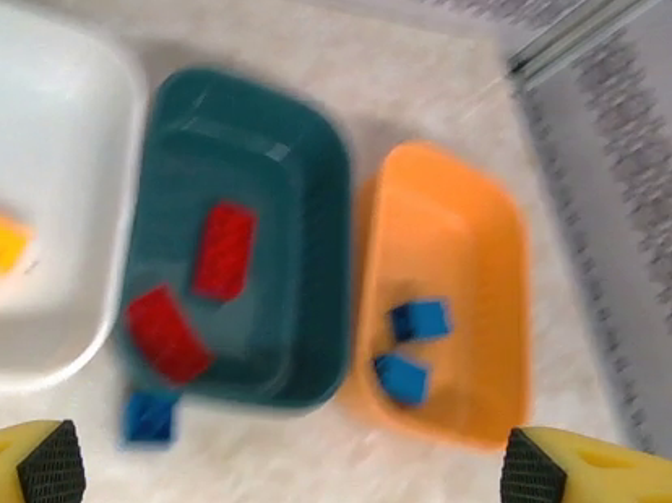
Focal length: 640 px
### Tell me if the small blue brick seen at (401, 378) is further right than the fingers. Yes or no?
Yes.

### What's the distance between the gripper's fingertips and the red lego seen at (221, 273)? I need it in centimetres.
37.6 centimetres.

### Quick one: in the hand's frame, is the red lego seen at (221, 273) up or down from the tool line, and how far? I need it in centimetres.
Down by 16.6 centimetres.

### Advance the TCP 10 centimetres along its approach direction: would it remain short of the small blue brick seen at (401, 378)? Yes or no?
Yes.

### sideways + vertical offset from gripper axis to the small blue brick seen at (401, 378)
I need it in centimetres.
Right by 8.4 centimetres and down by 25.2 centimetres.

